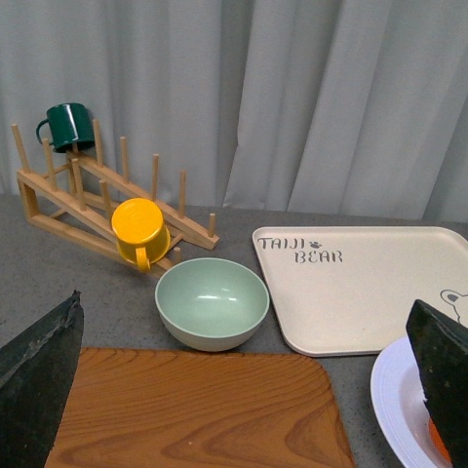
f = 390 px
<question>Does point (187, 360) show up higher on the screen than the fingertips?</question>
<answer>no</answer>
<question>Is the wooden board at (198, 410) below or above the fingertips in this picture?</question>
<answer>below</answer>
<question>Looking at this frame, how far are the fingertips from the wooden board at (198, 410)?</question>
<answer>12.5 in</answer>
